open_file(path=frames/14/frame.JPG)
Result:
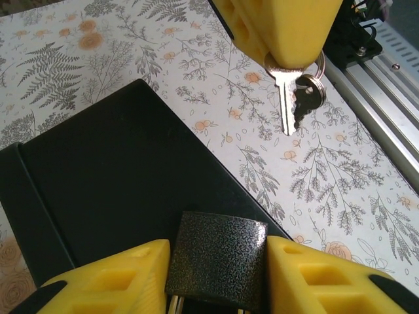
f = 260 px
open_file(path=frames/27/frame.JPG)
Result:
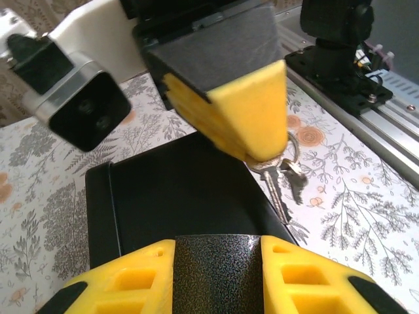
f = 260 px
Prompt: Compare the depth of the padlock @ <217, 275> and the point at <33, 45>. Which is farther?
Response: the point at <33, 45>

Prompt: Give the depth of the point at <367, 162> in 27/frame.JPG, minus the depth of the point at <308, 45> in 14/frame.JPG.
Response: 22.2 centimeters

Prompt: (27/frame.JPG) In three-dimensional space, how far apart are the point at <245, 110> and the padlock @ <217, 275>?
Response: 6.2 centimeters

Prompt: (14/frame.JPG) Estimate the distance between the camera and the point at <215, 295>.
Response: 7.7 centimeters

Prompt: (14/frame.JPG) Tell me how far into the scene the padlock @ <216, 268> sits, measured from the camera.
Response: 8.0 centimeters

